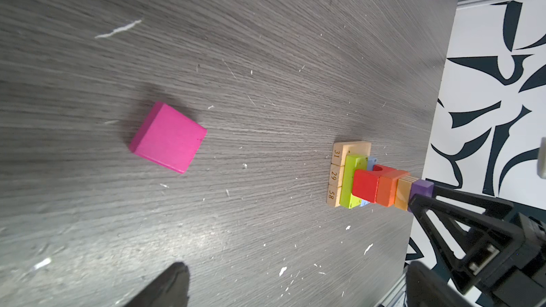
As viewed by the camera, the gripper fingers sit, relative to the magenta cube located at [167, 141], on the right.
direction to move the lime green block located at [355, 160] to reach the magenta cube located at [167, 141], left or right: left
The magenta cube located at [167, 141] lies, in relation to the red block located at [366, 179], on the left side of it in the image.
Gripper direction (vertical, image) to get away from the magenta cube located at [167, 141]: down.
